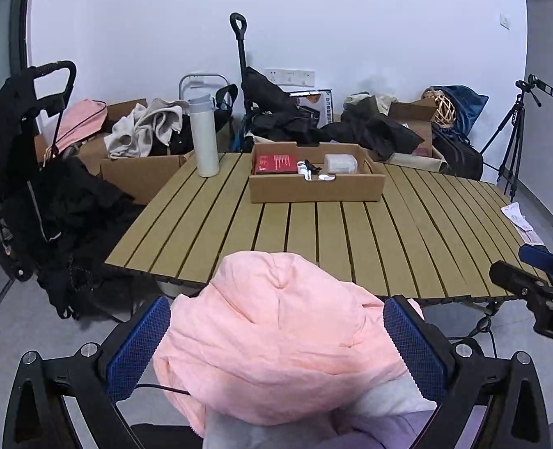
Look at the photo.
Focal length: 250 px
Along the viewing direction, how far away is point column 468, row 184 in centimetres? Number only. 69.5
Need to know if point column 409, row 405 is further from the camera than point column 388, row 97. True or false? false
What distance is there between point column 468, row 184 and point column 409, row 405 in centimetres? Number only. 79.6
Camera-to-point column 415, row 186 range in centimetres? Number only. 65.7
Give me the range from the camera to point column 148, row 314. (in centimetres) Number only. 8.7
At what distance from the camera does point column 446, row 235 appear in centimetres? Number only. 48.6
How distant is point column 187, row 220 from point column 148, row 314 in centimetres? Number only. 46.1
